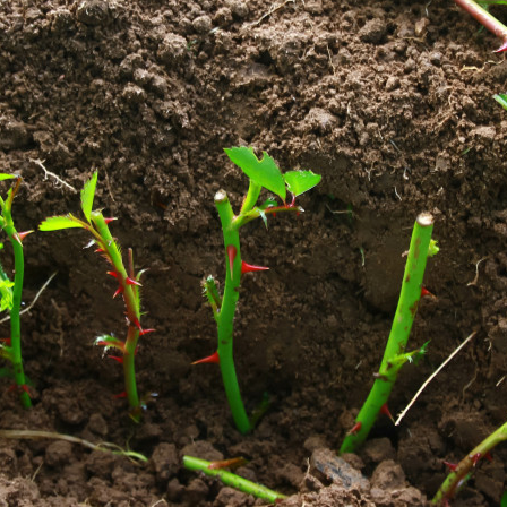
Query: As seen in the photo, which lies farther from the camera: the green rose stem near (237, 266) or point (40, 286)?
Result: point (40, 286)
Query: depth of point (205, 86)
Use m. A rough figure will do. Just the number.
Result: 0.60
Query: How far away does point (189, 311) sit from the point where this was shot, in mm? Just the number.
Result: 606
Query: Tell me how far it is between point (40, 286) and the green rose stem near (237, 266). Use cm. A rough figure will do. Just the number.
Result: 14
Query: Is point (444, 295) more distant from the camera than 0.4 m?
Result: yes
